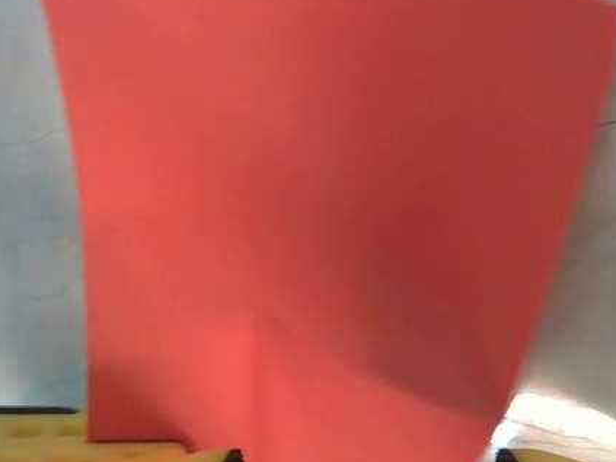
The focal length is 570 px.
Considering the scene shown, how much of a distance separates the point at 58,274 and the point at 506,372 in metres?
0.141

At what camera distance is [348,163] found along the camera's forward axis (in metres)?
0.117

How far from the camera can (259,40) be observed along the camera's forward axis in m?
0.123

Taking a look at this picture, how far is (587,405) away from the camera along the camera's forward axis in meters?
0.100

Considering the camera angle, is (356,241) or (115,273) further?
(115,273)

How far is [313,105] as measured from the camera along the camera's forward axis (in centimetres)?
11.9

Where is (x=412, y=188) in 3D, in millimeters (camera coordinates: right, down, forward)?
(21, -8, 111)

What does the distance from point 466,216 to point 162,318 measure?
8.3 cm

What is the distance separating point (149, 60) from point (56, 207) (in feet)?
0.213

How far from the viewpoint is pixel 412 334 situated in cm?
11.7

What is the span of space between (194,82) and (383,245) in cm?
5.8

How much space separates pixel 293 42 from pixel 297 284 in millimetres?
52

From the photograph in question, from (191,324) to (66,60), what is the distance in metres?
0.075

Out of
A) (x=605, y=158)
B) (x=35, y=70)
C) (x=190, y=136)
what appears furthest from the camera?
(x=35, y=70)

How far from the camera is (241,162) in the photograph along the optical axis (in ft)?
0.433

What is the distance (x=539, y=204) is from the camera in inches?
3.88

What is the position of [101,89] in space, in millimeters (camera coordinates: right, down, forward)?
(-51, -35, 149)

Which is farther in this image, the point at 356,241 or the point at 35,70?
the point at 35,70

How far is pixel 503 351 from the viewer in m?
0.107

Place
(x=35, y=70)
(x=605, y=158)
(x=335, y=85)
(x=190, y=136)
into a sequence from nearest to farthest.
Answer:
(x=605, y=158) → (x=335, y=85) → (x=190, y=136) → (x=35, y=70)

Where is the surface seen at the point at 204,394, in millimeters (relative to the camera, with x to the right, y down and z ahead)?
(-26, 41, 146)

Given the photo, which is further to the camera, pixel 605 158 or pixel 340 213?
pixel 340 213

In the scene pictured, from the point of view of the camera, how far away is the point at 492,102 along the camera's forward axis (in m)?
0.100
